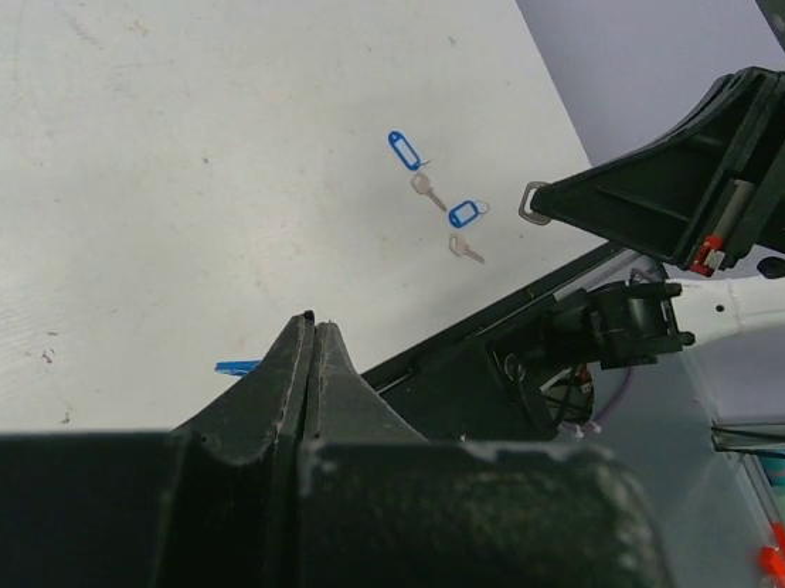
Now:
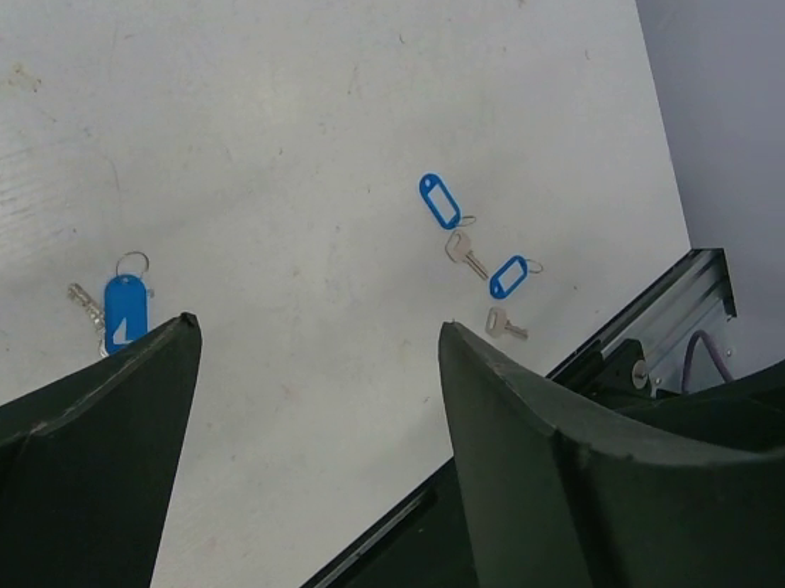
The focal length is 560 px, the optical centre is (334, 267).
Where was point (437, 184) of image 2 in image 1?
[401, 139]
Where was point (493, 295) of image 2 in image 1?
[452, 223]
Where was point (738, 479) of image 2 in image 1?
on the gripper
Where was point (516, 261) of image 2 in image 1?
[468, 204]
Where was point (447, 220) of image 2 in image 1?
[410, 163]
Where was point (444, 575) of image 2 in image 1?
[431, 433]
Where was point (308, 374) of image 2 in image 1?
[312, 241]
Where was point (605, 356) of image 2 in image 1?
[558, 298]
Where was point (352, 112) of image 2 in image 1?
[337, 84]
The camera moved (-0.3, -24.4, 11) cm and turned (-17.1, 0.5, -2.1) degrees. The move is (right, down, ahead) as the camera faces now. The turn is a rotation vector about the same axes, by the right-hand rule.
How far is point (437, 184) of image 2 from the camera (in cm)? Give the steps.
Match in image 1: (401, 139)
Lens distortion: small
With the camera's turn undone = (401, 139) rotated by (17.1, -0.5, 2.1) degrees = (413, -53)
Shift in y = -53 - 184 = -237 px
Pixels from centre = -53 - 267 = -320 px
Depth = (focal length * move down - pixels from centre * move ahead) / shift = (560 * (-24.4) - (-320) * 11) / (-237) = (-13664 - (-3520)) / (-237) = -10144 / (-237) = 42.8 cm
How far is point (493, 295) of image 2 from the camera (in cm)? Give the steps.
Match in image 1: (452, 223)
Lens distortion: small
With the camera's turn undone = (452, 223) rotated by (17.1, -0.5, 2.1) degrees = (460, 50)
Shift in y = 50 - 295 = -245 px
Pixels from centre = 50 - 267 = -217 px
Depth = (focal length * move down - pixels from centre * move ahead) / shift = (560 * (-24.4) - (-217) * 11) / (-245) = (-13664 - (-2387)) / (-245) = -11277 / (-245) = 46.0 cm
